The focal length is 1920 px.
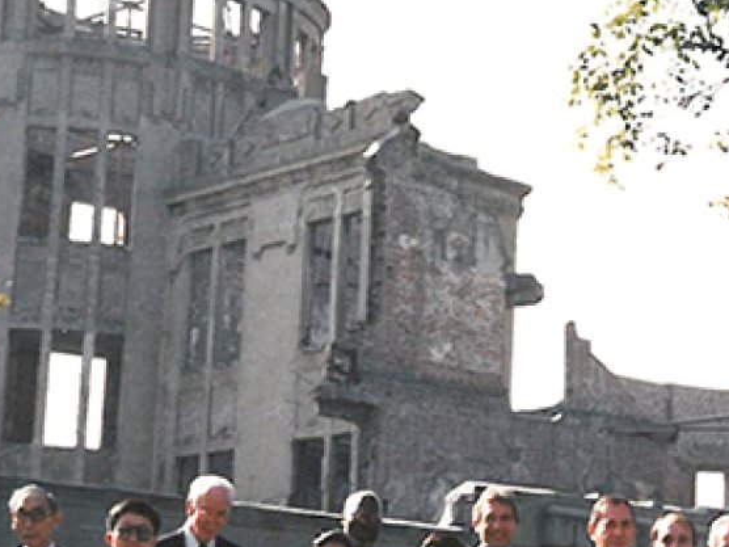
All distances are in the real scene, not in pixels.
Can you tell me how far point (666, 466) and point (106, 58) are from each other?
47.4 ft

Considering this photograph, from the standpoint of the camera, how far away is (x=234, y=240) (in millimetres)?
38677

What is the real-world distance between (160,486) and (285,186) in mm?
6677

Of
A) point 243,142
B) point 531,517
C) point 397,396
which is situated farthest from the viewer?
point 243,142

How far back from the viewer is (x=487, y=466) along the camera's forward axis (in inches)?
1360

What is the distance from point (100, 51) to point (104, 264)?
455 centimetres

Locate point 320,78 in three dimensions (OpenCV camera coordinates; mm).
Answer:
(-1002, -4468, 43996)

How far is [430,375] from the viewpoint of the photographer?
34.7 metres

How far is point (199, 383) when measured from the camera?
38.6 metres

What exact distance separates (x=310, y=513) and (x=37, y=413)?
77.8 ft

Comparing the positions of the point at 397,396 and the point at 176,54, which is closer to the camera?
the point at 397,396

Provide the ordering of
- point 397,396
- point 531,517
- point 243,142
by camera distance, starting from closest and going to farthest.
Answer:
point 531,517 < point 397,396 < point 243,142

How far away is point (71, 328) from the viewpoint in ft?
129

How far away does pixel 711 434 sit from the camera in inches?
1715

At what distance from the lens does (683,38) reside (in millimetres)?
16042

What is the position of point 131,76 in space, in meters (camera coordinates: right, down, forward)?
(-4.93, -4.17, 40.87)

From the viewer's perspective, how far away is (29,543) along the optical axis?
912cm

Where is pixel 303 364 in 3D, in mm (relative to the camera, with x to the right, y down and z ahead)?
(-1142, 1697, 36021)

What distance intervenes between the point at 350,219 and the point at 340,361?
12.6 feet

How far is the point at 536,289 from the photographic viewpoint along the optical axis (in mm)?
37179

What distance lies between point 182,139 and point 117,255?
113 inches

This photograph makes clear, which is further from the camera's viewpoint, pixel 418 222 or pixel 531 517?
pixel 418 222

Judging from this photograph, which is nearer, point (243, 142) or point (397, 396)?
point (397, 396)
